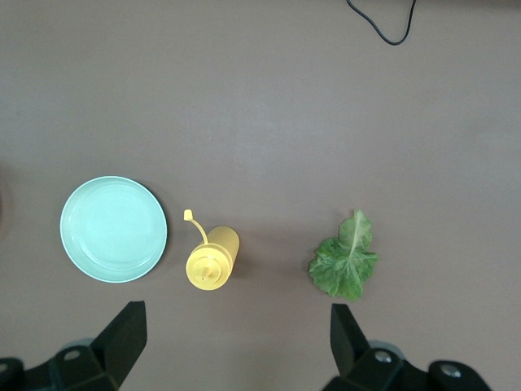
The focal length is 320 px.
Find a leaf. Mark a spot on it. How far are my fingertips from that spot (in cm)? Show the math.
Where the fingertips would meet: pixel (241, 311), depth: about 16.4 cm
Leaf: pixel (343, 265), depth: about 58.0 cm
Forward = object depth - fingertip depth = 58.0 - 16.4 = 41.6 cm
Right of the fingertips: about 15.9 cm
Down from the fingertips: about 6.6 cm
Total distance = sqrt(forward^2 + right^2 + down^2) = sqrt(41.6^2 + 15.9^2 + 6.6^2) = 45.0 cm
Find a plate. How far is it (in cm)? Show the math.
Pixel: (112, 223)
Edges: (60, 229), (166, 229)
Size in the image = 166 - 60 = 106 px
Actual size: about 19.6 cm
Distance = focal length * actual size / size in the image = 320 * 19.6 / 106 = 59.2 cm
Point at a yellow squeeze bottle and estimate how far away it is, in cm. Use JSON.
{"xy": [210, 262], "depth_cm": 42.6}
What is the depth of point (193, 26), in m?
0.565
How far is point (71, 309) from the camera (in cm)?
61.4
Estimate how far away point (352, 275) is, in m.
0.583
